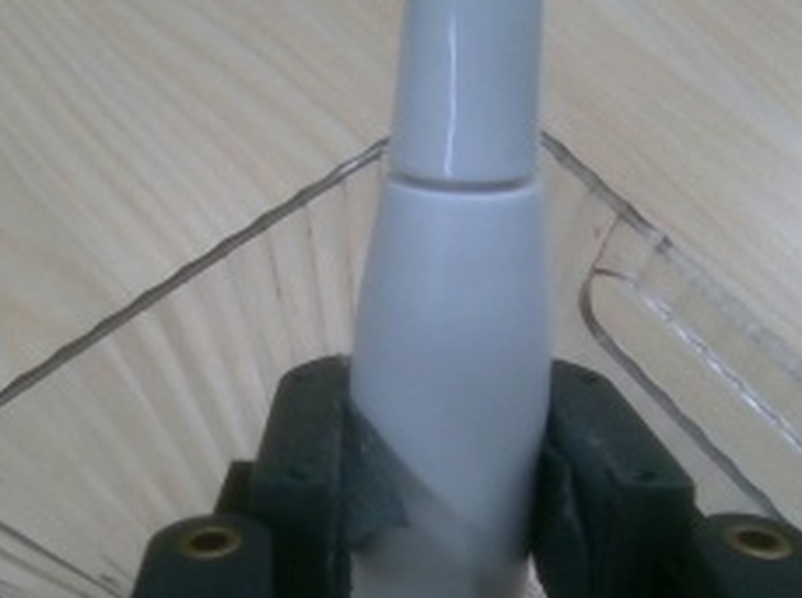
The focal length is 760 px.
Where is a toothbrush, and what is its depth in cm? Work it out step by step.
Pixel: (453, 305)
Edge pixels: (351, 366), (548, 368)
Apparent size = sqrt((548 - 351)^2 + (368 - 366)^2) = 197 px
Actual size: about 2.2 cm
Depth = focal length * actual size / apparent size = 760 * 2.2 / 197 = 8.5 cm
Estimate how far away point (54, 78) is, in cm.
27.0
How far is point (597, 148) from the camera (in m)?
0.256
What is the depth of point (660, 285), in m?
0.231
